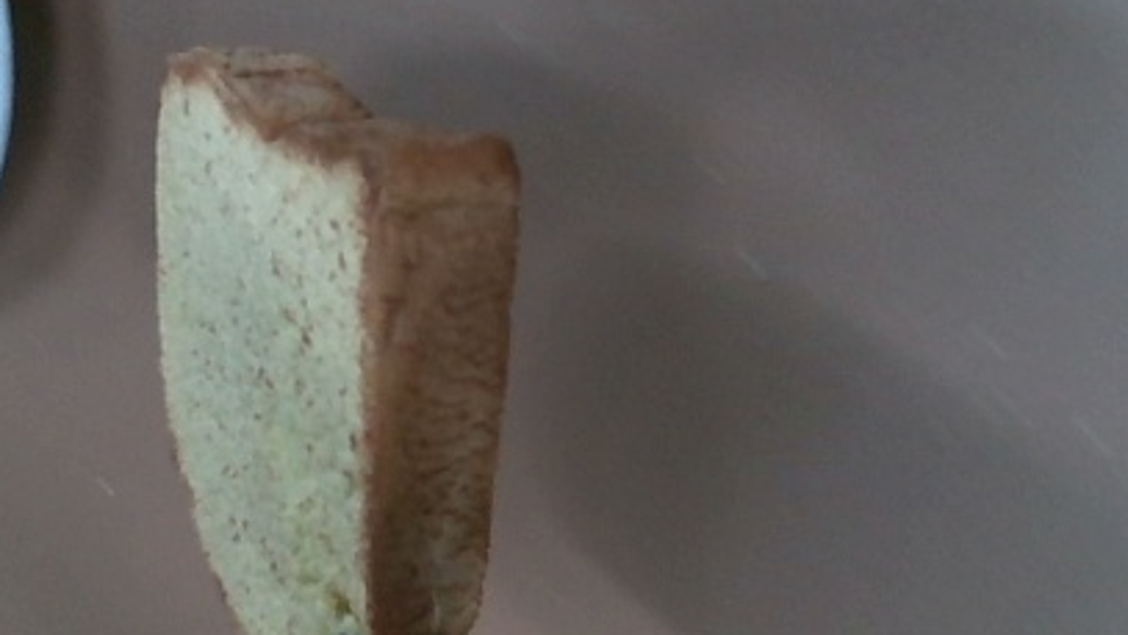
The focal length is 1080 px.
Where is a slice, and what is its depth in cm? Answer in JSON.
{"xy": [333, 239], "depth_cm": 13.4}
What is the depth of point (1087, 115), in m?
0.256
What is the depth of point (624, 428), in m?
0.334
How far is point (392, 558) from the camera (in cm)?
13.7
